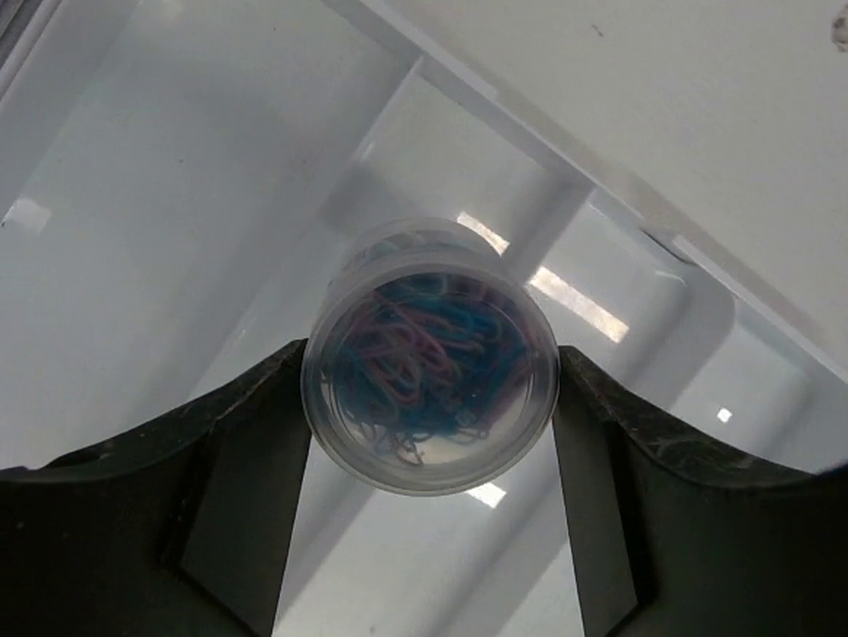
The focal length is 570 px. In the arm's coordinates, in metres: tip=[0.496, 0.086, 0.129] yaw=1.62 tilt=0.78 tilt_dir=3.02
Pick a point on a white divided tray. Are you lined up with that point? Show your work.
White divided tray: pixel (219, 111)
Spot straight below the gripper: (434, 357)
Offset right in the image ≈ -0.074 m
Offset up in the image ≈ 0.080 m
Image right, in the arm's axes = (cos(yaw), sin(yaw)) = (cos(1.62), sin(1.62)) = (-0.049, 0.999)
Image up, in the arm's axes = (-sin(yaw), cos(yaw)) = (-0.999, -0.049)
Move = offset right * image right + offset up * image up = -0.074 * (-0.049, 0.999) + 0.080 * (-0.999, -0.049) = (-0.076, -0.078) m
Target = tip + move = (0.496, 0.086) + (-0.076, -0.078) = (0.420, 0.008) m
Length of the move = sqrt((-0.076)^2 + (-0.078)^2) = 0.109 m
Lined up (within 0.02 m)? 0.109 >= 0.02, so no
